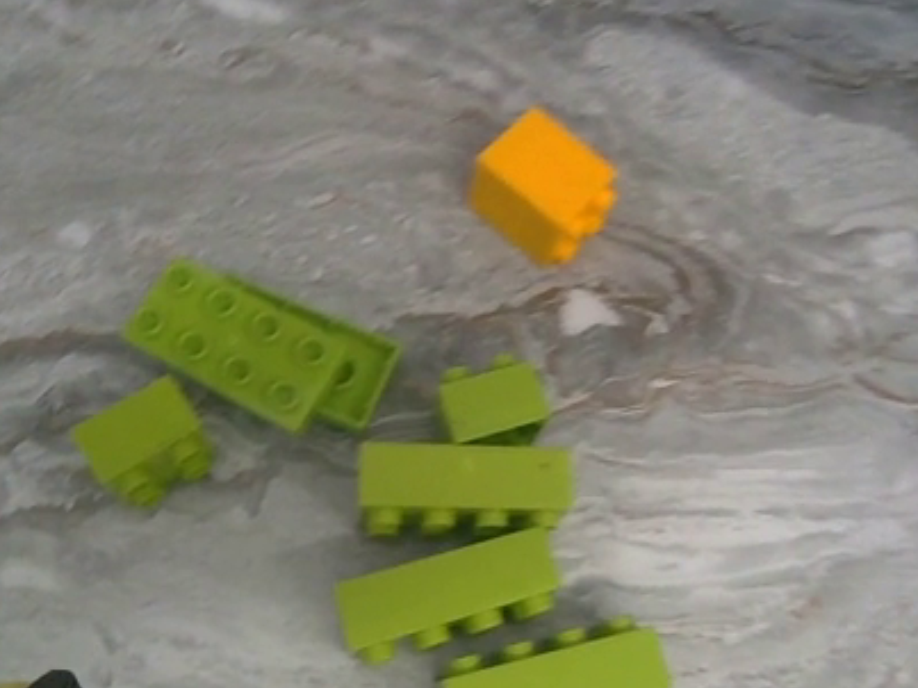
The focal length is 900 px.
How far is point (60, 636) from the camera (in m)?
0.263
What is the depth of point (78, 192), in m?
0.310
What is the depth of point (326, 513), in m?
0.287
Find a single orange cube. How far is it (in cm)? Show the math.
Location: (543, 185)
Edge pixels: (504, 234), (581, 141)
Size in pixels = √((581 − 504)² + (234 − 141)²) = 121 px
Physical size ≈ 4.2 cm
Distance from the camera = focal length × physical size / size in pixels = 900 × 4.2 / 121 = 31.2 cm
